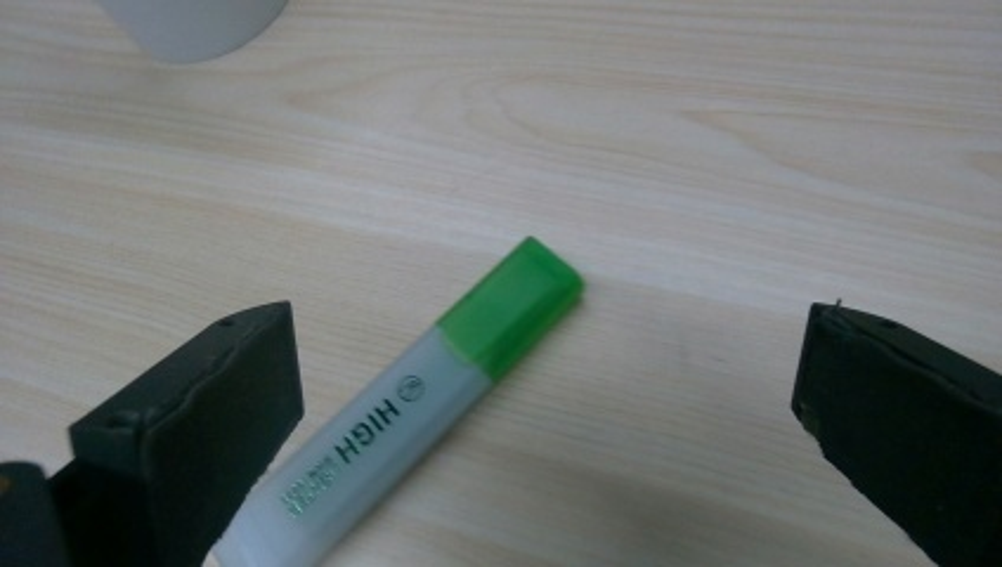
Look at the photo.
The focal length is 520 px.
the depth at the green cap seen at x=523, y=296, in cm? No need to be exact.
15 centimetres

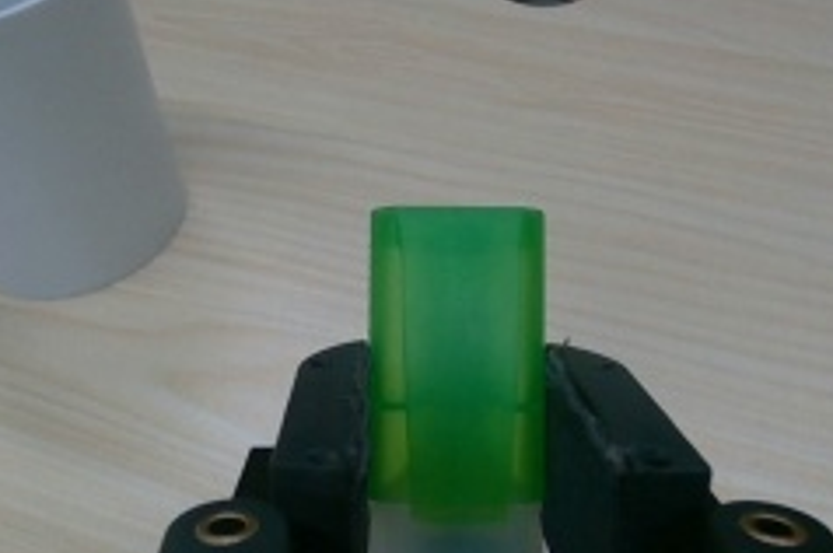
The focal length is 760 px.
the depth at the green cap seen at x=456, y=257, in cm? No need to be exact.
9 centimetres

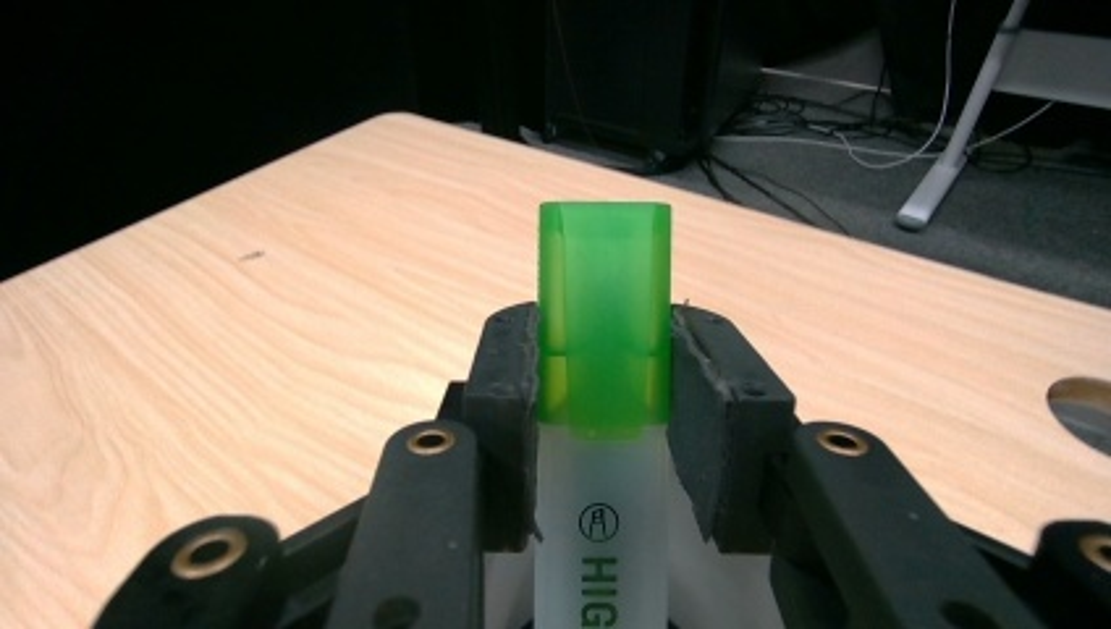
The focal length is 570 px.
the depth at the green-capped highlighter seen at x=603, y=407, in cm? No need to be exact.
9 centimetres

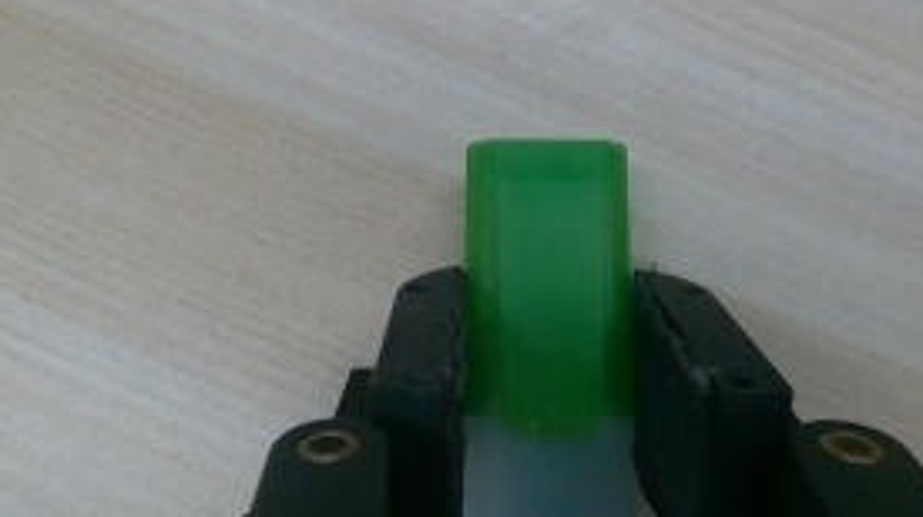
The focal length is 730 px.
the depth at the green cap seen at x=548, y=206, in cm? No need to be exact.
9 centimetres

